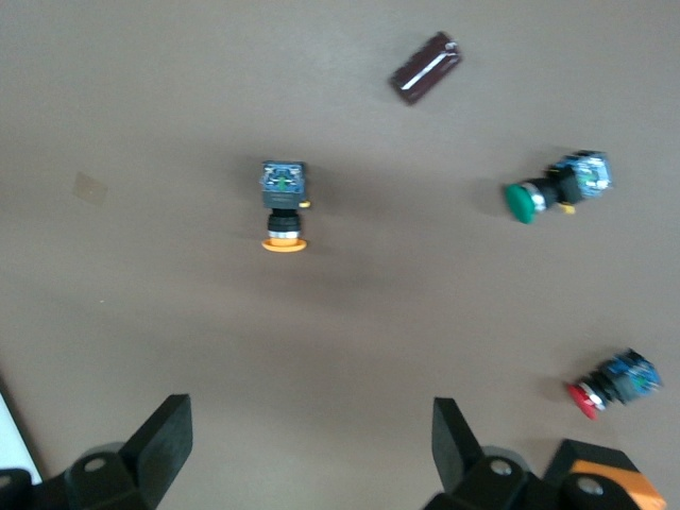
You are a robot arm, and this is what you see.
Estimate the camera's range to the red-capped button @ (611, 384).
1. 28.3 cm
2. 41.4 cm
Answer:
2
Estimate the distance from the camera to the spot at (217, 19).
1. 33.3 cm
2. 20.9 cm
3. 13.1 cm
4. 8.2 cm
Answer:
1
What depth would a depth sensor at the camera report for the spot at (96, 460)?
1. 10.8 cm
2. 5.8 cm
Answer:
1
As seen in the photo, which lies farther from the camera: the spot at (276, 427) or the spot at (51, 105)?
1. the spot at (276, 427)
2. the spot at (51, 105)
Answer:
1
